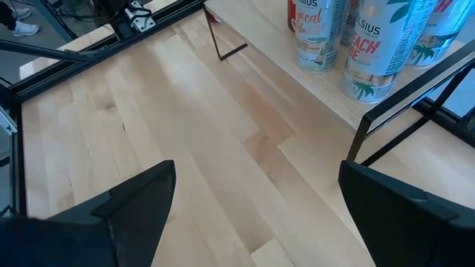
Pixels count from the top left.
Measured against the claw, the can at (391, 19) lies right.
Measured along the approach axis, the fingertips are short of the can at (391, 19) by 12.2 centimeters.
The vertical component of the can at (391, 19)'s offset from the gripper axis, in the wrist image, is 7.4 centimeters up.
